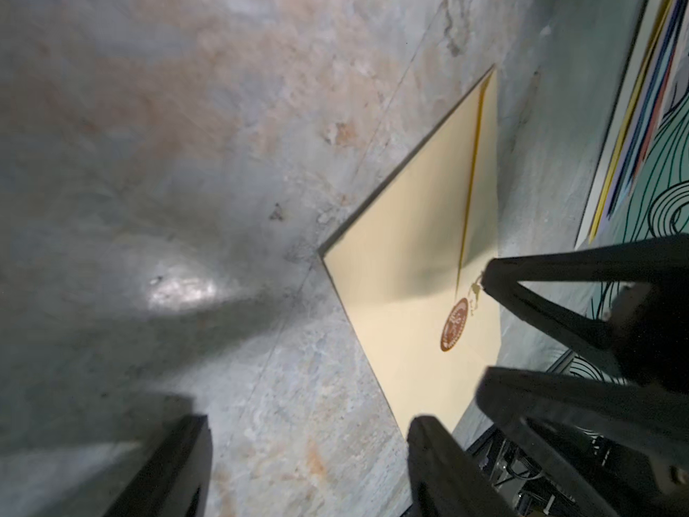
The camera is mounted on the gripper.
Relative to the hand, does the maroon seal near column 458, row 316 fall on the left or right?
The maroon seal near column 458, row 316? right.
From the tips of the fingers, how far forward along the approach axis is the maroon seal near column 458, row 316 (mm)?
99 millimetres or so.
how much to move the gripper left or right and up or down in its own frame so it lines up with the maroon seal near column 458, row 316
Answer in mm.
You'd move 87 millimetres right and 47 millimetres down.
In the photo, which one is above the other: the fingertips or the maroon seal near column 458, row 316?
In the photo, the maroon seal near column 458, row 316 is above the fingertips.
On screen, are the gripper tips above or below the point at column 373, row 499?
In the photo, the gripper tips are above the point at column 373, row 499.
